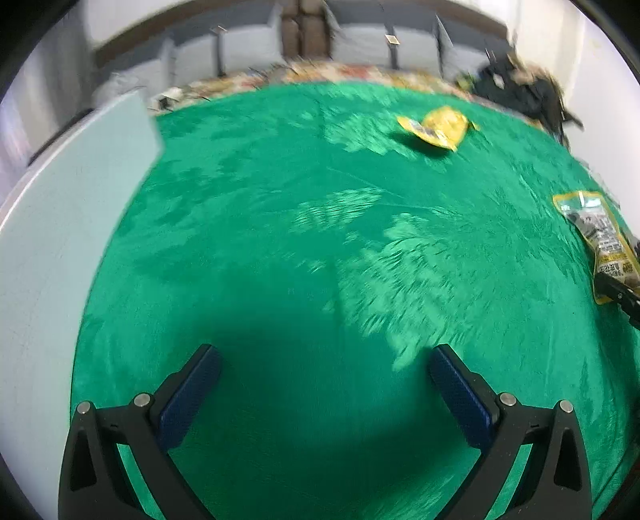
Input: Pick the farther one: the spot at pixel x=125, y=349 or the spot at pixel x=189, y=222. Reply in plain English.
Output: The farther one is the spot at pixel x=189, y=222.
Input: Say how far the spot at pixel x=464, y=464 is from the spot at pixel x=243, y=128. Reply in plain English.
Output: They're about 14.6 inches apart.
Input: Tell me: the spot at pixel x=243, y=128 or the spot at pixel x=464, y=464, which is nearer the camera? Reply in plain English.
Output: It looks like the spot at pixel x=464, y=464 is nearer.
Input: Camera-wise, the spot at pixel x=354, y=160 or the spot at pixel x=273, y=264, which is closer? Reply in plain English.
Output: The nearer one is the spot at pixel x=273, y=264.
